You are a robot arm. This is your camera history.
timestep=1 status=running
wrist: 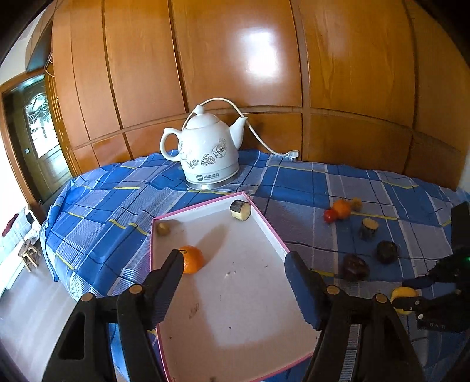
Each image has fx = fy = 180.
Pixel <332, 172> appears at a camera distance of 17.3 inches.
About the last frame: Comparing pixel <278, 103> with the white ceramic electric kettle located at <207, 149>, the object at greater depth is pixel <278, 103>.
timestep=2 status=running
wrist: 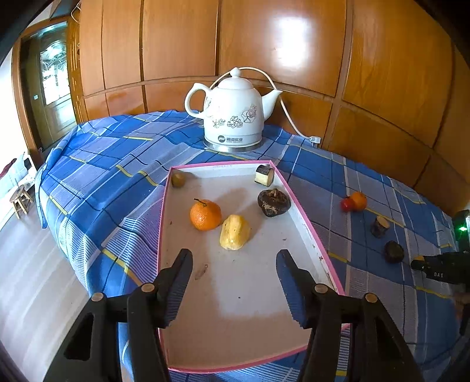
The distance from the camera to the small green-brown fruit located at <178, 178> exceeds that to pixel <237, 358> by 6.5 inches.
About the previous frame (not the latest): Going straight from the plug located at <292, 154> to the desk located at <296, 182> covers 5.2 inches.
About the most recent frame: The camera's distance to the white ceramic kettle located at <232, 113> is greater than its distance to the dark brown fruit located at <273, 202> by 3.7 inches.
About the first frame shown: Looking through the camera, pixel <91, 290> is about 8.2 inches away.
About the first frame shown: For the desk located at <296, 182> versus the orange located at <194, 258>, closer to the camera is the orange.
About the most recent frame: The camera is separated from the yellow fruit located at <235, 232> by 8.2 inches.
